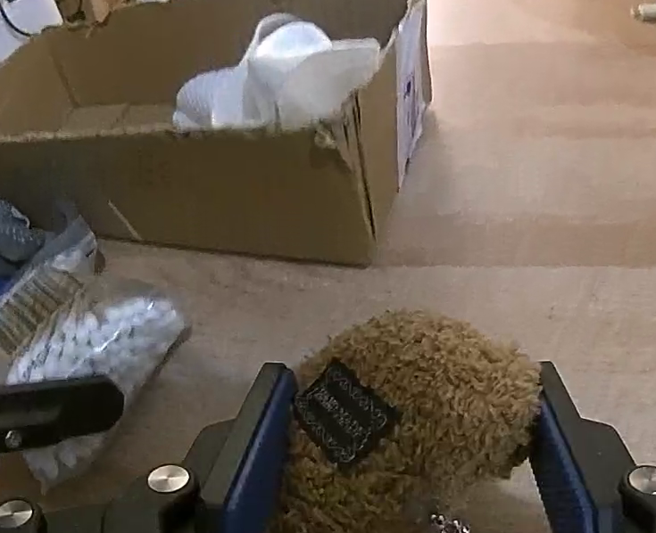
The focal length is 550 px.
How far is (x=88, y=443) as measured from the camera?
0.506 feet

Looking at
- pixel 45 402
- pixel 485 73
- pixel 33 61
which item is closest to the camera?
pixel 45 402

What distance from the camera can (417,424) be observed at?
10.3 centimetres

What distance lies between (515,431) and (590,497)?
27mm

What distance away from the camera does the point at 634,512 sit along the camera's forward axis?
0.07 m

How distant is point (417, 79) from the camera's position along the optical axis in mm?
220

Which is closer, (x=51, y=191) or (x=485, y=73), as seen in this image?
(x=51, y=191)

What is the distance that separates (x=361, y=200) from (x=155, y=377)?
97 millimetres

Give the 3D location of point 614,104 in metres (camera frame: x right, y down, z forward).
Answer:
(0.139, -0.079, 0.235)

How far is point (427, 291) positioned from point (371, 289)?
0.02 meters

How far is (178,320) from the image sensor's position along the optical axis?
0.566 ft

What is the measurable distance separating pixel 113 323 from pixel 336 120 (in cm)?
9.1

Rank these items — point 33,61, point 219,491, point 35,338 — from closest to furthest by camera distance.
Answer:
point 219,491
point 35,338
point 33,61

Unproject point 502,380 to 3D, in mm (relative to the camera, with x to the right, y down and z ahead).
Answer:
(33, 22, 102)

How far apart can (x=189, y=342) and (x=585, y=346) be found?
0.450ft

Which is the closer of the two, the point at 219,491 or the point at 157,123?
the point at 219,491

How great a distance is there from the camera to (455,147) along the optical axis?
23.8cm

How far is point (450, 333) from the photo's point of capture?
0.372 feet

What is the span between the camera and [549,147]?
225 millimetres

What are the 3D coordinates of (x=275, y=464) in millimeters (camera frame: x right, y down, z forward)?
(-11, 39, 104)

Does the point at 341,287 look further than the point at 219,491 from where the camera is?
Yes

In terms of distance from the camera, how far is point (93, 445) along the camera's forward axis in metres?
0.15

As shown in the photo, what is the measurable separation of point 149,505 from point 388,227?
0.16 metres
